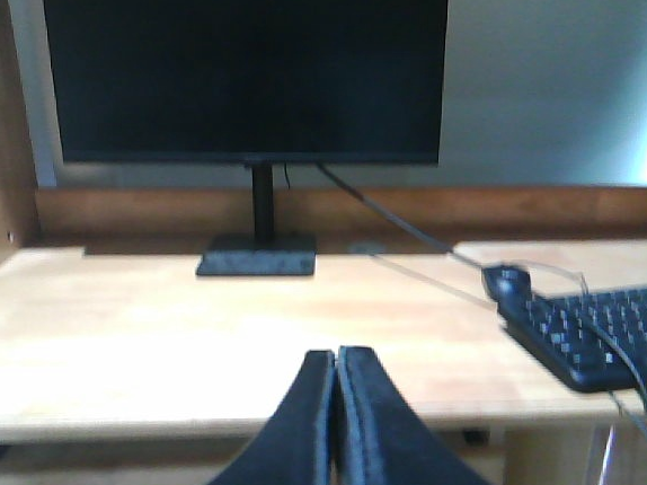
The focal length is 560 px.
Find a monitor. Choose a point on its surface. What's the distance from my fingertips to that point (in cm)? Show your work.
Where the fingertips would meet: at (340, 387), depth ≈ 12.0 cm
Monitor: at (262, 81), depth ≈ 79.4 cm
Forward = object depth - fingertip depth = 79.4 - 12.0 = 67.4 cm
Right of the fingertips ≈ -11.1 cm
Down from the fingertips ≈ -26.8 cm
Distance = √(forward² + right² + down²) = √(67.4² + (-11.1)² + (-26.8)²) = 73.4 cm
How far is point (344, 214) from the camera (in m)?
1.017
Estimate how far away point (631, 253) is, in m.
0.939
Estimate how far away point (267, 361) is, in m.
0.602
